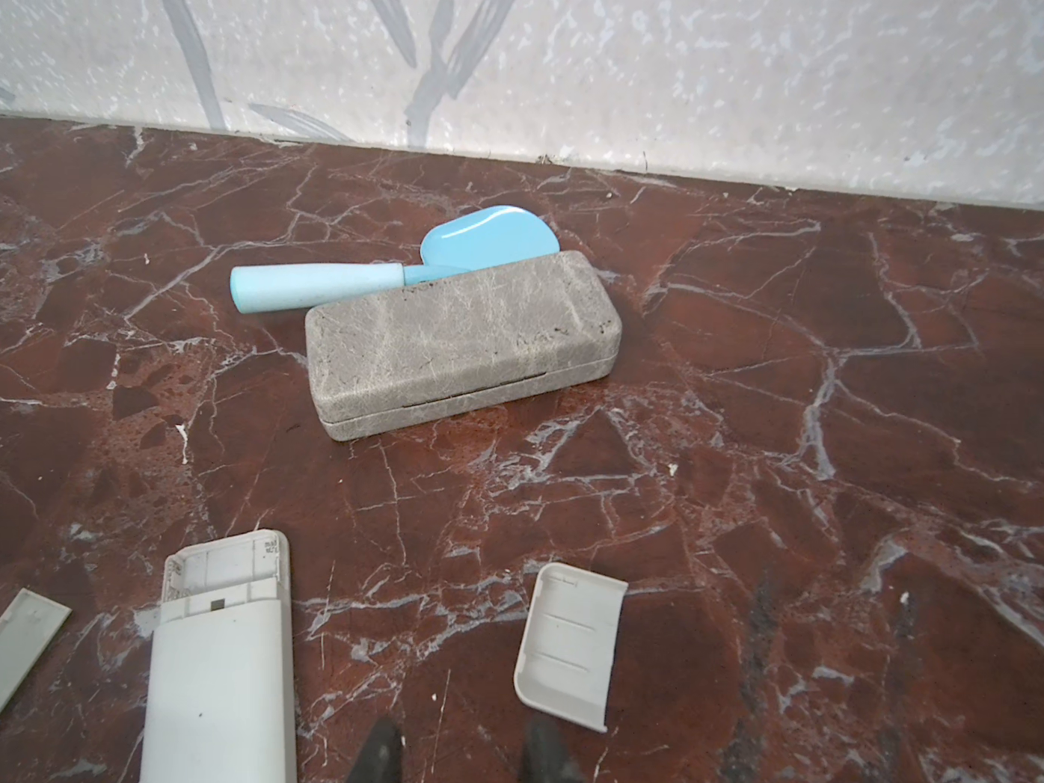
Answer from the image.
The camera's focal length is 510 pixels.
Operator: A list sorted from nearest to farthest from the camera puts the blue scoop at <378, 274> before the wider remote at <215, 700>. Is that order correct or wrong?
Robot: wrong
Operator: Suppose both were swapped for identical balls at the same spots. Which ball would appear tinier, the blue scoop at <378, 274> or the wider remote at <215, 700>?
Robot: the blue scoop
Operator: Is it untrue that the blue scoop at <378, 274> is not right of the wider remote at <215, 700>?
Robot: yes
